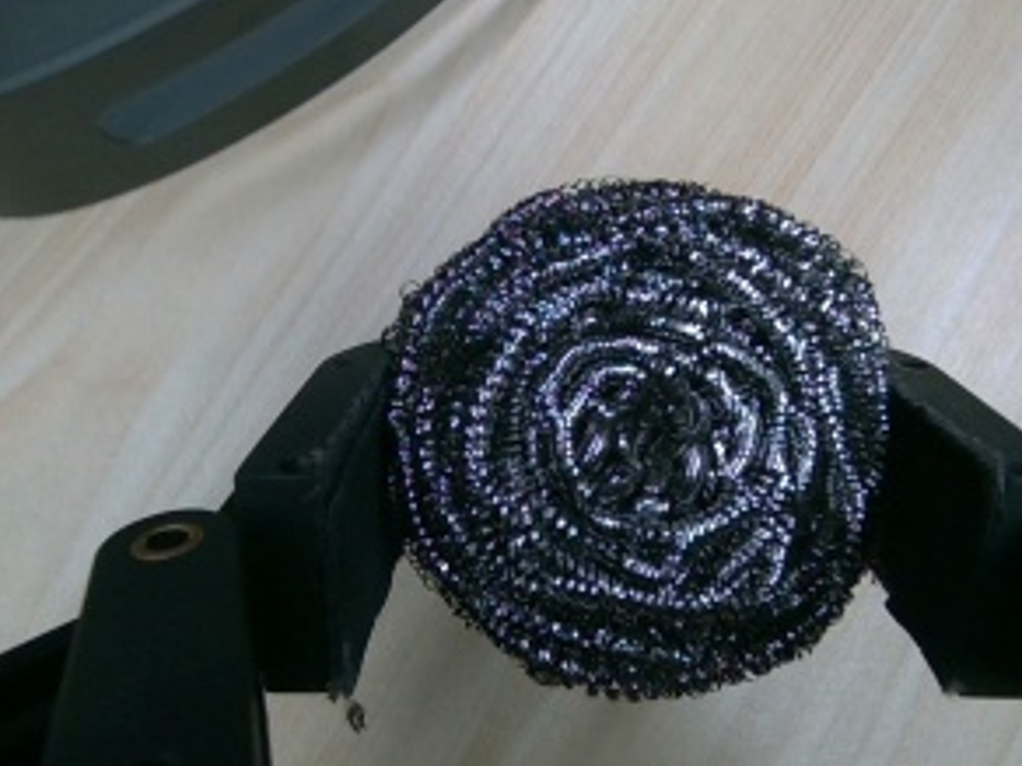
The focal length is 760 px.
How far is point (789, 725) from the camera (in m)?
0.141
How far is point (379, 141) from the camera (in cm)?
16.4
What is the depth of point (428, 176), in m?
0.163
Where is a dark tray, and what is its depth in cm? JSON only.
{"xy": [36, 75], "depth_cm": 12.4}
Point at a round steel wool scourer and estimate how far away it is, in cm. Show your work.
Pixel: (638, 407)
Opposite edges: (635, 183), (635, 697)
Apparent span = 697 − 183 = 514 px
Real span ≈ 5.5 cm
Distance = focal length × real span / apparent span = 760 × 5.5 / 514 = 8.1 cm
